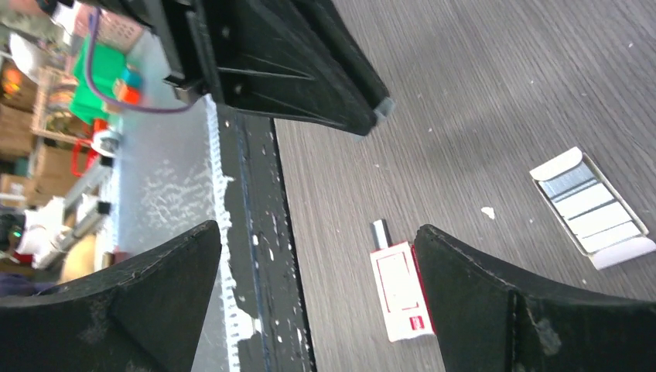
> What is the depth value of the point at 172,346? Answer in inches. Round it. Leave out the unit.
4
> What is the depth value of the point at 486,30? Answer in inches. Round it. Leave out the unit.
10
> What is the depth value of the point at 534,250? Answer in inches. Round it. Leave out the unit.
9
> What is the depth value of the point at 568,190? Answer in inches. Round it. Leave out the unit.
8
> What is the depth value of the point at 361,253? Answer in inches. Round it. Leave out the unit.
12
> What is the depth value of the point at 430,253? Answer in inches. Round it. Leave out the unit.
5
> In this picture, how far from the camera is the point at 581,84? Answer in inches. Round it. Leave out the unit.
9
